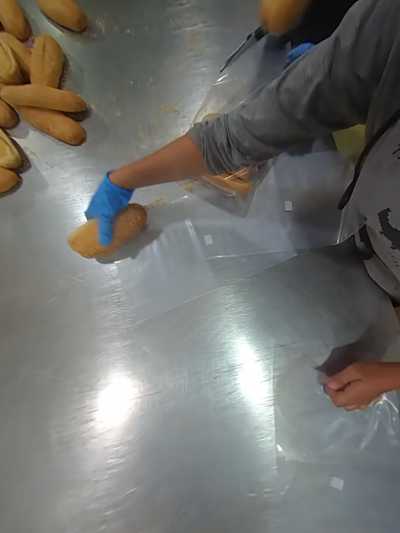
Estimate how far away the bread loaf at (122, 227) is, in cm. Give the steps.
Endpoints: (74, 251), (145, 209)
Physical size: about 17.1 cm
Size in the image = sqrt((145 - 74)^2 + (251 - 209)^2) = 82 px
Focal length: about 210 px
Distance = focal length * physical size / size in the image = 210 * 17.1 / 82 = 43.8 cm
